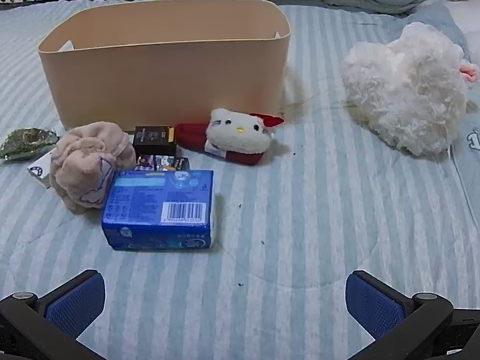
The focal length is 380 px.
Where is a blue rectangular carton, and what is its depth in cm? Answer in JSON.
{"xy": [159, 211], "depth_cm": 31.7}
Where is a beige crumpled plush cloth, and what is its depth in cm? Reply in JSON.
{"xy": [89, 163], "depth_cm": 30.4}
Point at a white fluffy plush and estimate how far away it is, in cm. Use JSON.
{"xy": [404, 102], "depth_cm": 40.0}
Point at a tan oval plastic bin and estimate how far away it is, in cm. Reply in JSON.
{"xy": [164, 70], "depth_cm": 38.5}
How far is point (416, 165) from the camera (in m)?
0.42
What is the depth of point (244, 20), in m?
0.53
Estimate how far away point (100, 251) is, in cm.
33.0
